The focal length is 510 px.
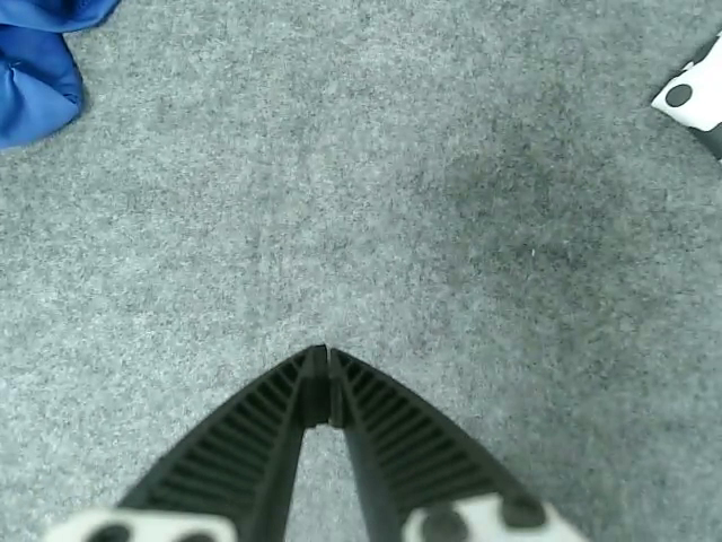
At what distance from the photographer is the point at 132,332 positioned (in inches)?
9.82

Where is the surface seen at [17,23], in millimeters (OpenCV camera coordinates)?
(-145, -106, 222)

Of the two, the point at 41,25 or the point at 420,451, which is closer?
the point at 420,451

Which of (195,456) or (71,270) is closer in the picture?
(195,456)

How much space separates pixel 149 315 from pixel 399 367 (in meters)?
0.124

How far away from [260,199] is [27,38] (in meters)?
0.124

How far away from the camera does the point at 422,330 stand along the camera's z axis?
250 mm

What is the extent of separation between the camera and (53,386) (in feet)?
0.833

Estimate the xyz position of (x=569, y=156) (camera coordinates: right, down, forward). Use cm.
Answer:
(9.9, -5.0, 23.5)

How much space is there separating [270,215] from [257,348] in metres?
0.065

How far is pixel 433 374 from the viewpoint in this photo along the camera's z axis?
0.253 meters

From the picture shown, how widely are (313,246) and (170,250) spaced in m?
0.067

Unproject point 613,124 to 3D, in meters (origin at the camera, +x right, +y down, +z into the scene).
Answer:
(0.118, -0.064, 0.232)

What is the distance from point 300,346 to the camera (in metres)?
0.249

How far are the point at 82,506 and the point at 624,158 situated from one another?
315 mm

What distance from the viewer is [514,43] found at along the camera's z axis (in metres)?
0.227

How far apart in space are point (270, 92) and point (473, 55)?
92 millimetres

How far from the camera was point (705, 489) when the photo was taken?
0.263 metres

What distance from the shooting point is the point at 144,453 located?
0.259 m

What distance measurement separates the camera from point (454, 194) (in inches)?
9.36
